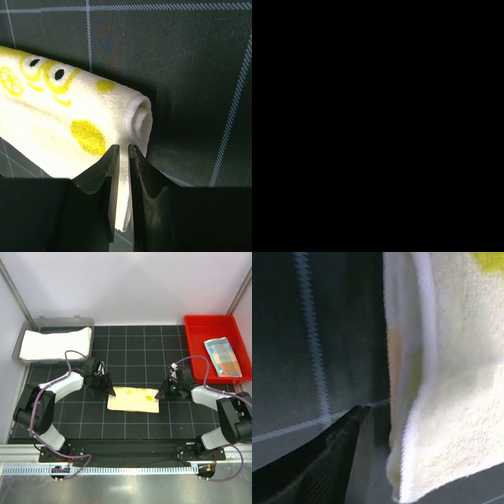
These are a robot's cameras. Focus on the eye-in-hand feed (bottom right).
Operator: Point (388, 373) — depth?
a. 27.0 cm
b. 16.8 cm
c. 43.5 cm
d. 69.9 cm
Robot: b.
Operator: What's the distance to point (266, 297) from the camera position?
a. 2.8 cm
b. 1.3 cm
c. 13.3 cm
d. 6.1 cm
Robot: c.
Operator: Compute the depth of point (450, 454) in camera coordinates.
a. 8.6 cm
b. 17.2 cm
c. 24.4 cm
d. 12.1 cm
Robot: b.
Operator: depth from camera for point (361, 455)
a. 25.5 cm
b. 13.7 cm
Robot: b.
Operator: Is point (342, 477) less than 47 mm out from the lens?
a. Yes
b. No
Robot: b.
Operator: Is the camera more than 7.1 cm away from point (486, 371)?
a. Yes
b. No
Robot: a.
